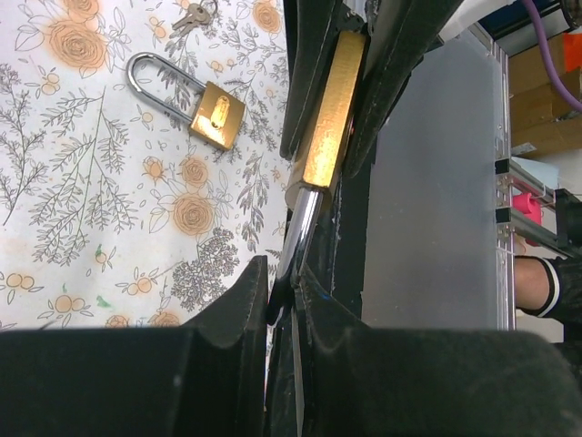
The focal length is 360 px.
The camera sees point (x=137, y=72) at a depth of 32.4 centimetres.
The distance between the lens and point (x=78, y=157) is 28.7 centimetres.
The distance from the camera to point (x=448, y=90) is 66.6 centimetres.
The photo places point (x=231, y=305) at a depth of 9.2 centimetres.
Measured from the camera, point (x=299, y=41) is 10.5 centimetres away.
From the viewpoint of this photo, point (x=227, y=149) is 35.8 centimetres away.
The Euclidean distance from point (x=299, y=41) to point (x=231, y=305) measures 7.8 centimetres.
